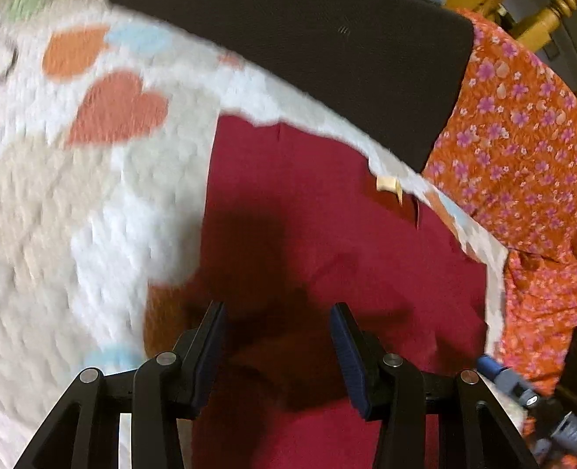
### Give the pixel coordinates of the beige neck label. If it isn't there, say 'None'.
(x=386, y=184)

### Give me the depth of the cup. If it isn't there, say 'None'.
None

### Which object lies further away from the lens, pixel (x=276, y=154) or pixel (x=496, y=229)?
pixel (x=496, y=229)

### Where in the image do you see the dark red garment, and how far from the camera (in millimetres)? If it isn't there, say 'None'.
(x=325, y=239), 218 millimetres

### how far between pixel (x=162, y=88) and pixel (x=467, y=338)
approximately 440 millimetres

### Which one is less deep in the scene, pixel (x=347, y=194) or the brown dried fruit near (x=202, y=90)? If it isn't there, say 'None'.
None

